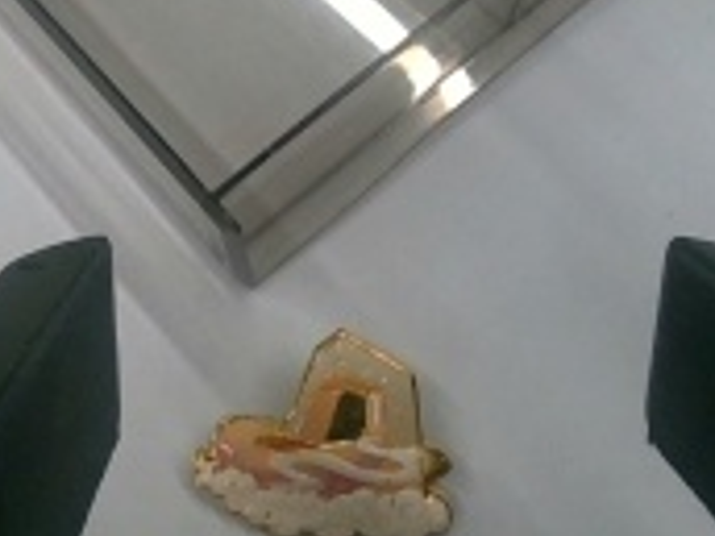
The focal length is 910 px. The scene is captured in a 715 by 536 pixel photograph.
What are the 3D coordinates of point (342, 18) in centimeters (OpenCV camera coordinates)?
(-0.3, -4.5, 16.1)

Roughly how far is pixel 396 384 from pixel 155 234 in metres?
0.05

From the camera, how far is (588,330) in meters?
0.15

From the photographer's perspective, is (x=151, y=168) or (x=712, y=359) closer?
(x=712, y=359)

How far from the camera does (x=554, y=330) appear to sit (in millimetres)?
148

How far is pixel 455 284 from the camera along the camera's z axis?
14.9 cm

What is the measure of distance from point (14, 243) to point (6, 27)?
4.1 centimetres

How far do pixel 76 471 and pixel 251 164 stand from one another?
2.67 inches

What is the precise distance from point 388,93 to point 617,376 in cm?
6.0

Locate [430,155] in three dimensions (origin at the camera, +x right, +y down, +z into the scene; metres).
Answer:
(0.012, -0.019, 0.155)

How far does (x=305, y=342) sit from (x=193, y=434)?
0.073ft

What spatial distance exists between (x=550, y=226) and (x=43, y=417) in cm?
10.1

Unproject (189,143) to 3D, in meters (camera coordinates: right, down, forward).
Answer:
(-0.029, -0.021, 0.151)

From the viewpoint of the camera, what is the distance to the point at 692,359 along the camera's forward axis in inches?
3.65

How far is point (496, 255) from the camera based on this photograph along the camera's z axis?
5.94 inches

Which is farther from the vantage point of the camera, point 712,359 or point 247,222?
point 247,222

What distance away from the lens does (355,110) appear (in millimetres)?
156

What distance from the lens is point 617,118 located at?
161 mm

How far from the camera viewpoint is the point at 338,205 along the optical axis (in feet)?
0.49

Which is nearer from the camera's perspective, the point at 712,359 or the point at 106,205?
the point at 712,359

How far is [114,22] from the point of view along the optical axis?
0.16m
